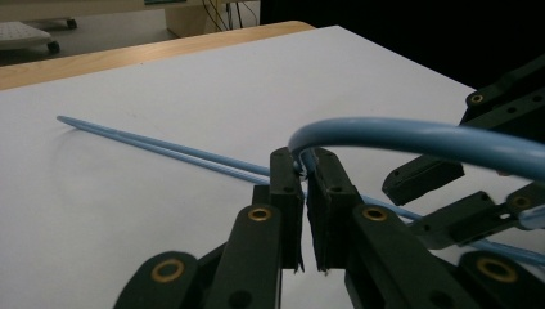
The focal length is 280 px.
Camera-wise, pixel (49, 110) or pixel (190, 25), which is closer?
a: pixel (49, 110) b: pixel (190, 25)
-> a
How far does pixel (276, 122) lie from the point of view of this shot?
a: 29.1 centimetres b: 176.8 centimetres c: 53.1 centimetres d: 96.9 centimetres
-> a
What's the distance to pixel (334, 56) from the camera position?
a: 20.5 centimetres b: 30.0 centimetres c: 14.0 centimetres d: 43.9 centimetres
-> d
I'm checking: pixel (221, 21) further than 300 centimetres from the camera?
a: No b: Yes
-> a
which of pixel (321, 179) and pixel (64, 116) does the camera see from farther away
a: pixel (64, 116) b: pixel (321, 179)
-> a
